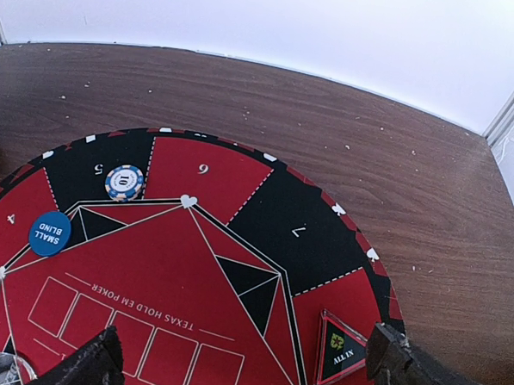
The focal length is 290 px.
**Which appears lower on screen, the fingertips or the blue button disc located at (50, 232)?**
the fingertips

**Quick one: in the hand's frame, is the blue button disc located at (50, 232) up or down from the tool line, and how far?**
down: 4.4 centimetres

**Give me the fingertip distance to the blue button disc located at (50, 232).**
23.7 centimetres

